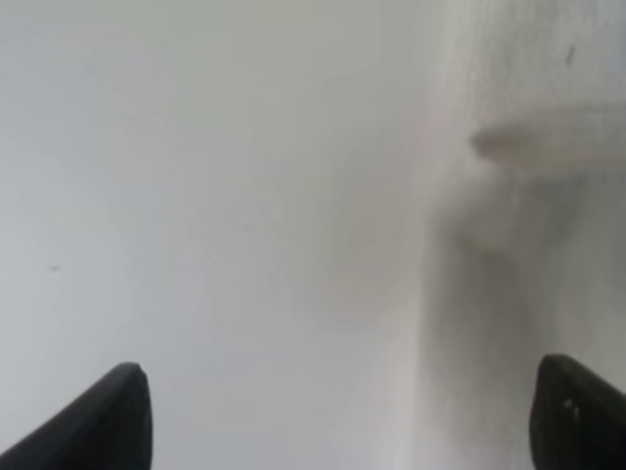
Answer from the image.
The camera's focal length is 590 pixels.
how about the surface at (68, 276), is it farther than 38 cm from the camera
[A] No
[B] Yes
A
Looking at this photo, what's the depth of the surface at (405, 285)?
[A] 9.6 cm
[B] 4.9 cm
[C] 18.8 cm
C
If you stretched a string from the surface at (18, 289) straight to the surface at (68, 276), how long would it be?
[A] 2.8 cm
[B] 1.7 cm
B
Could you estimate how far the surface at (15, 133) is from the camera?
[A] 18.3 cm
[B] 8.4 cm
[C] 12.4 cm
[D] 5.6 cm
A
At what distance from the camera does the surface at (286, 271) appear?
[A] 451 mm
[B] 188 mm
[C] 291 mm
B
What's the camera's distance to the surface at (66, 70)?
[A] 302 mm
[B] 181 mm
B
